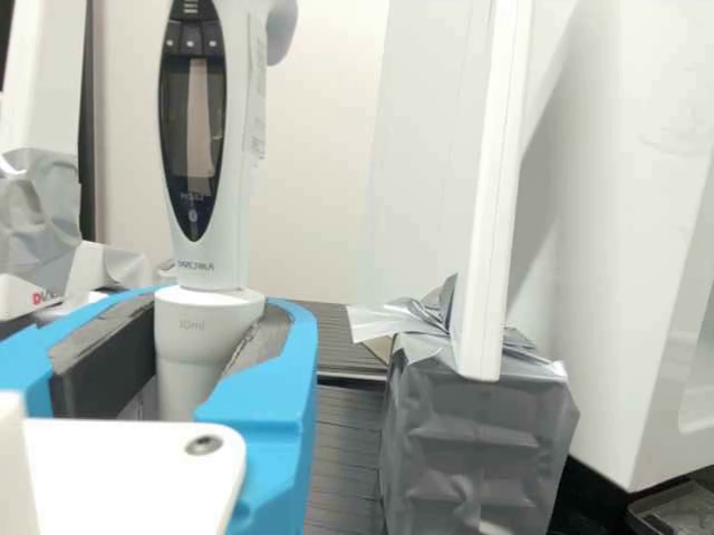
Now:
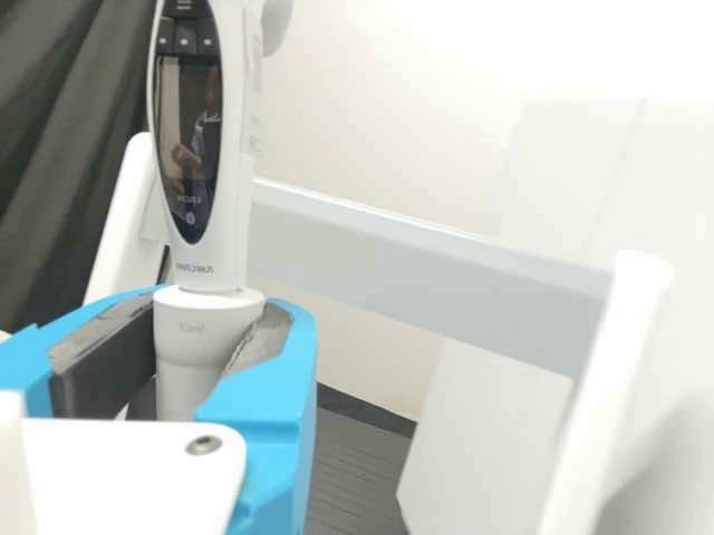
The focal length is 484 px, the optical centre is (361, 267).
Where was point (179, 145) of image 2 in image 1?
moved
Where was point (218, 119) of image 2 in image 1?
moved
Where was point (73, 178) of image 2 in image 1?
out of view
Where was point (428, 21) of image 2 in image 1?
out of view
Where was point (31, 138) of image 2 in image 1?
out of view
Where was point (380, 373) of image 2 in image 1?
[306, 291]
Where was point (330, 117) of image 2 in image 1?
hidden
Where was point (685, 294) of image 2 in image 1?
out of view
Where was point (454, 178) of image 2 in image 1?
[347, 87]
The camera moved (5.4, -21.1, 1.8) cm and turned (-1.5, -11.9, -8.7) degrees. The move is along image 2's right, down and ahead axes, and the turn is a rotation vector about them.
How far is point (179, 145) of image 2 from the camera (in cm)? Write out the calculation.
In image 1: it moved, so can't triangulate
Depth by eye ≈ 10.6 cm
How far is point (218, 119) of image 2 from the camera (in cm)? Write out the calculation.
In image 1: it moved, so can't triangulate
Depth by eye ≈ 10.5 cm
